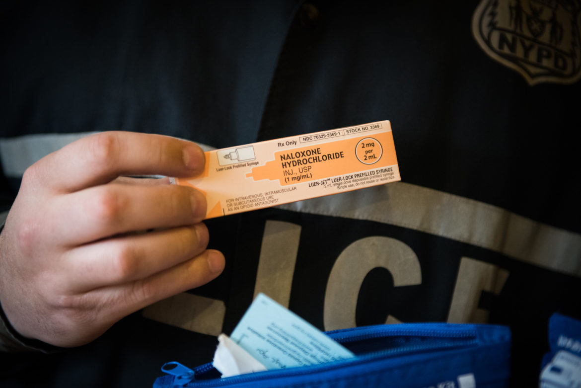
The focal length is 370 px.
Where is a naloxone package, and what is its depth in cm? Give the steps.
Position in the image: (296, 168)
Edges: (177, 184), (395, 150)
Size in pixels = sqrt((395 - 177)^2 + (184 - 150)^2) = 221 px
True size ≈ 10.7 cm
Depth = focal length * true size / size in pixels = 370 * 10.7 / 221 = 17.9 cm
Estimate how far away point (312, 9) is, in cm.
20.6
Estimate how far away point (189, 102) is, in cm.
21.0
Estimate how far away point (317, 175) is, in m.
0.181
